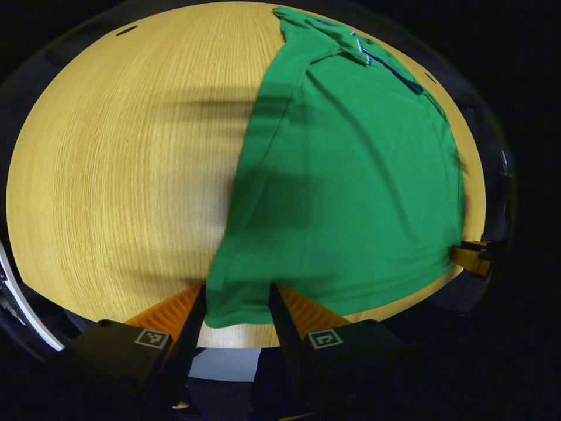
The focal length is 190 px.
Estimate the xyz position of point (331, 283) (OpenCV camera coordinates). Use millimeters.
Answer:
(50, 75, 157)

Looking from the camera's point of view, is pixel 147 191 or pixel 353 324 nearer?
pixel 353 324

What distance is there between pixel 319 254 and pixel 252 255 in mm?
56

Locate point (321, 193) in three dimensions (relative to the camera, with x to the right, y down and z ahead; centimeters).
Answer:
(3.3, -1.6, 14.8)

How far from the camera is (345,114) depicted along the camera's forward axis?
0.491ft

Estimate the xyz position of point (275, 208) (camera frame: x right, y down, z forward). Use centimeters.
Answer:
(-0.4, -0.2, 14.0)

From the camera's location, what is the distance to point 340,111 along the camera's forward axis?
0.149 metres

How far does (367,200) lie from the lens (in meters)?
0.160

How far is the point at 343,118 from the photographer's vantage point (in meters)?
0.150

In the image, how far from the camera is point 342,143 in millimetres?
150

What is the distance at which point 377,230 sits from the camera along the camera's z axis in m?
0.166

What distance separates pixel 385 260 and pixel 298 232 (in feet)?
0.367

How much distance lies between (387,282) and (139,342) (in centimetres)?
22.7

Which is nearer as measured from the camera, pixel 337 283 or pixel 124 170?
pixel 124 170

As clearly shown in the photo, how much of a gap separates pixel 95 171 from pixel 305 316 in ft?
0.694

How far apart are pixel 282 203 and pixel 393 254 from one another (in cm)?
14.4

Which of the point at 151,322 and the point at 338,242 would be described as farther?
the point at 338,242

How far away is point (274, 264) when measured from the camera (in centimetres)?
14.3

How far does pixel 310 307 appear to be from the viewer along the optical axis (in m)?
0.103

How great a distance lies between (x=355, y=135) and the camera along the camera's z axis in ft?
0.504

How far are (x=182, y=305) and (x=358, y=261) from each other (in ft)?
0.505
